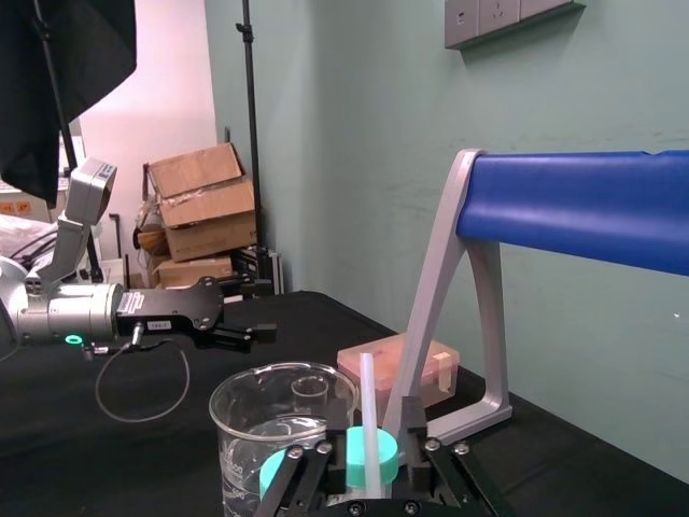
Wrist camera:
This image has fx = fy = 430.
**Question:** In this image, which is closer: the spot at pixel (212, 340) or the spot at pixel (6, 389)?
**Answer:** The nearer one is the spot at pixel (212, 340).

**Question:** In this image, which is closer: the spot at pixel (191, 60) or the spot at pixel (243, 470)?
**Answer:** The nearer one is the spot at pixel (243, 470).

**Question:** In this image, which is closer: the spot at pixel (160, 61) or the spot at pixel (566, 478)?
**Answer:** The nearer one is the spot at pixel (566, 478).

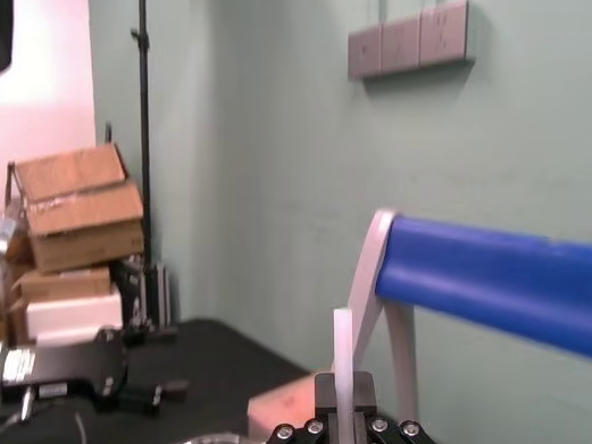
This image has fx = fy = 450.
**Question:** In this image, which is closer: the spot at pixel (313, 169) or the rod at (342, 358)?
**Answer:** The nearer one is the rod at (342, 358).

**Question:** In this image, which is closer: the spot at pixel (583, 120) or the spot at pixel (15, 336)?
**Answer:** The nearer one is the spot at pixel (583, 120).

**Question:** In this image, which is closer: the spot at pixel (138, 291) or the spot at pixel (328, 334)?
**Answer:** The nearer one is the spot at pixel (328, 334).

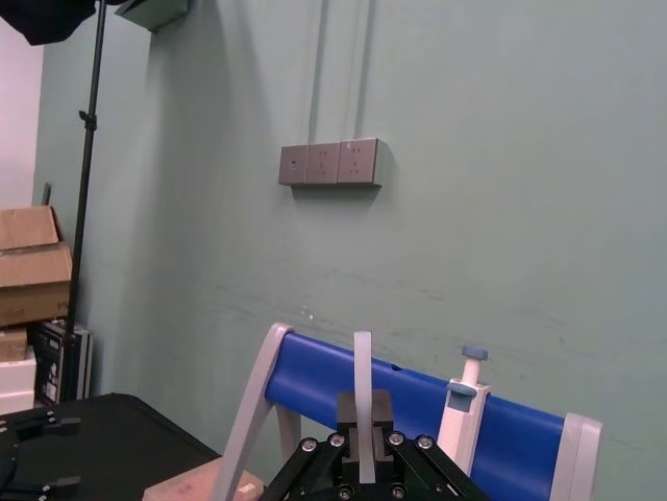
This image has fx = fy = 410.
**Question:** In this image, which is closer: the rod at (362, 366) or the spot at pixel (216, 285)?
**Answer:** The nearer one is the rod at (362, 366).

**Question:** In this image, which is closer: the spot at pixel (645, 100) or the spot at pixel (276, 161)?
**Answer:** The nearer one is the spot at pixel (645, 100).

**Question:** In this image, which is closer: the spot at pixel (137, 256) or the spot at pixel (591, 45)?
**Answer:** The nearer one is the spot at pixel (591, 45).

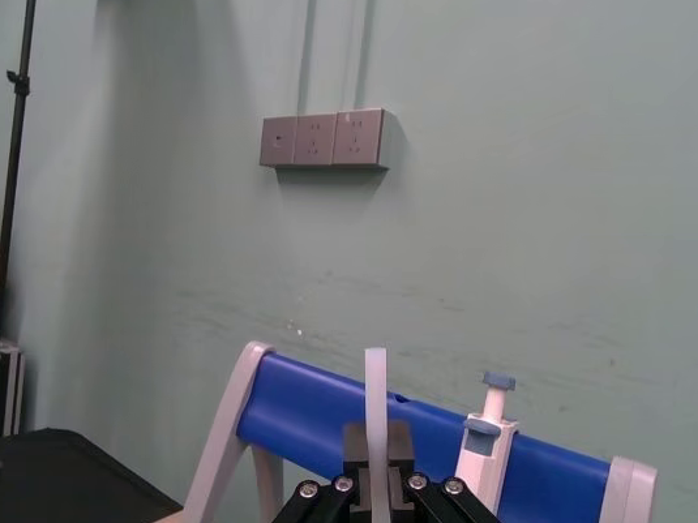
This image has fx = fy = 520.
**Question:** In this image, which is closer: the stirring rod at (375, 404) or the spot at pixel (145, 71)?
**Answer:** The nearer one is the stirring rod at (375, 404).

**Question:** In this image, which is closer: the spot at pixel (608, 223) or the spot at pixel (358, 41)?
**Answer:** The nearer one is the spot at pixel (608, 223).

**Question:** In this image, which is closer: the spot at pixel (388, 168) or the spot at pixel (251, 153)?
**Answer:** The nearer one is the spot at pixel (388, 168).

